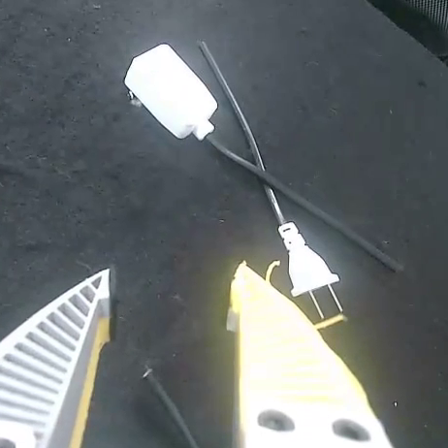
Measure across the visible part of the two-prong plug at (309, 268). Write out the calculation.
True span ≈ 2.3 cm
Endpoints: (292, 283), (322, 258)
Apparent span = sqrt((322 - 292)^2 + (283 - 258)^2) = 39 px
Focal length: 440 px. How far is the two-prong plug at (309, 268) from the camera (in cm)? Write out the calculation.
Depth = focal length * true span / apparent span = 440 * 2.3 / 39 = 25.9 cm
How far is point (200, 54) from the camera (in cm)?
30.3
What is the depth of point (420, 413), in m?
0.22
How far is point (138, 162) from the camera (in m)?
0.25
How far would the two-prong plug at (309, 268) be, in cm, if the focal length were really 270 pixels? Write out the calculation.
Depth = focal length * true span / apparent span = 270 * 2.3 / 39 = 15.9 cm
